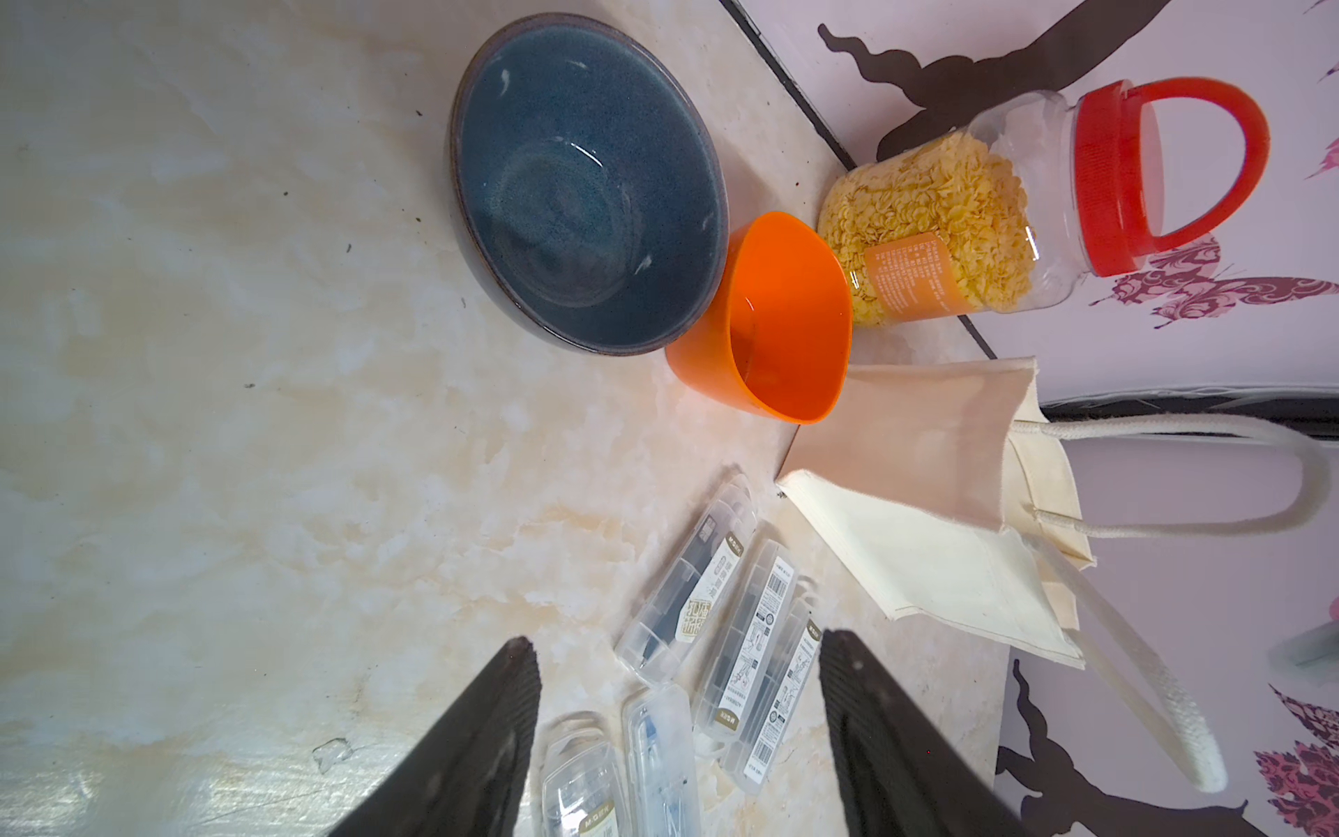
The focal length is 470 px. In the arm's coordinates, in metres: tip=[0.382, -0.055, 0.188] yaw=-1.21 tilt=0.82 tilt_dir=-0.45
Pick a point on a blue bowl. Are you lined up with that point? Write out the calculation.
Blue bowl: pixel (583, 167)
Going straight down, the gripper lands at: (460, 531)
Error right in the image ≈ 0.054 m
Error up in the image ≈ 0.184 m
Image right, in the arm's axes = (cos(yaw), sin(yaw)) = (cos(-1.21), sin(-1.21)) = (0.353, -0.936)
Image up, in the arm's axes = (-sin(yaw), cos(yaw)) = (0.936, 0.353)
Move = error right * image right + error up * image up = 0.054 * (0.353, -0.936) + 0.184 * (0.936, 0.353) = (0.191, 0.014) m
Target = tip + move = (0.382, -0.055) + (0.191, 0.014) = (0.573, -0.041) m
Length of the move = sqrt(0.191^2 + 0.014^2) = 0.192 m
Lined up (within 0.02 m)? 0.192 >= 0.02, so no
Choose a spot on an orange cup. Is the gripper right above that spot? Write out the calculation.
Orange cup: pixel (764, 353)
Going straight down, the gripper lands at: (460, 531)
Error right in the image ≈ 0.206 m
Error up in the image ≈ 0.101 m
Image right, in the arm's axes = (cos(yaw), sin(yaw)) = (cos(-1.21), sin(-1.21)) = (0.353, -0.936)
Image up, in the arm's axes = (-sin(yaw), cos(yaw)) = (0.936, 0.353)
Move = error right * image right + error up * image up = 0.206 * (0.353, -0.936) + 0.101 * (0.936, 0.353) = (0.167, -0.157) m
Target = tip + move = (0.382, -0.055) + (0.167, -0.157) = (0.549, -0.212) m
Length of the move = sqrt(0.167^2 + (-0.157)^2) = 0.229 m
Lined up (within 0.02 m)? 0.229 >= 0.02, so no
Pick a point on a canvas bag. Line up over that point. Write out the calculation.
Canvas bag: pixel (927, 478)
Going straight down, the gripper lands at: (460, 531)
Error right in the image ≈ 0.253 m
Error up in the image ≈ 0.018 m
Image right, in the arm's axes = (cos(yaw), sin(yaw)) = (cos(-1.21), sin(-1.21)) = (0.353, -0.936)
Image up, in the arm's axes = (-sin(yaw), cos(yaw)) = (0.936, 0.353)
Move = error right * image right + error up * image up = 0.253 * (0.353, -0.936) + 0.018 * (0.936, 0.353) = (0.106, -0.230) m
Target = tip + move = (0.382, -0.055) + (0.106, -0.230) = (0.488, -0.285) m
Length of the move = sqrt(0.106^2 + (-0.230)^2) = 0.253 m
Lined up to begin with (within 0.02 m)? 0.253 >= 0.02, so no
